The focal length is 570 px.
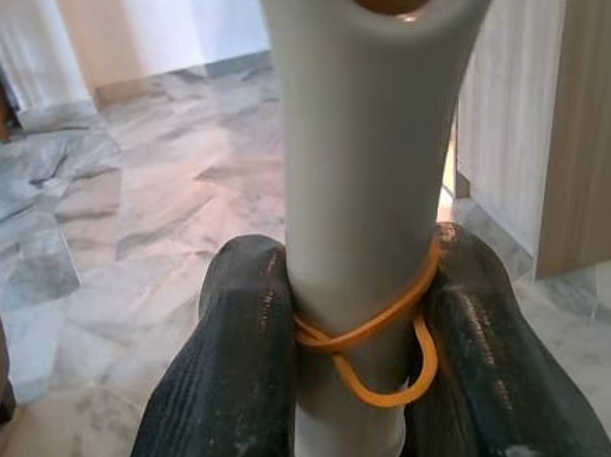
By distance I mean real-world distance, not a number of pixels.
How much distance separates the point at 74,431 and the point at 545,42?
117.3cm

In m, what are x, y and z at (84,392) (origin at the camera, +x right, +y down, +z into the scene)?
(-0.464, 0.344, 1.200)

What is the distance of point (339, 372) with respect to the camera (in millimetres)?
80

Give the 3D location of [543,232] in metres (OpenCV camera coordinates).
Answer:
(0.509, 0.009, 1.217)

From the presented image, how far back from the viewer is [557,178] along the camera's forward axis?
3.776ft

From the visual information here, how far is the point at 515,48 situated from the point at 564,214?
1.189 feet

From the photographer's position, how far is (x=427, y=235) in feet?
0.257

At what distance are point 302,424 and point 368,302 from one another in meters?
0.030

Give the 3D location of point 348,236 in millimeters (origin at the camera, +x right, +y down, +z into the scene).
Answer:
(5, 1, 71)

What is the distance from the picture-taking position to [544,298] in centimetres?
123.5

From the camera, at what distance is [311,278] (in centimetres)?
7.6

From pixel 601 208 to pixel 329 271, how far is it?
1.309 m

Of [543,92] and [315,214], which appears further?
[543,92]

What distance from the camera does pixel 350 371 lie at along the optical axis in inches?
3.05

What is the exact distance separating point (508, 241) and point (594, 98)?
43.8 cm

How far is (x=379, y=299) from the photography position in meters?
0.074

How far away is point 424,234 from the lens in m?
0.077

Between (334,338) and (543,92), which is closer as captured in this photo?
(334,338)

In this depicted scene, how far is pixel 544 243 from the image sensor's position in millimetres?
1233
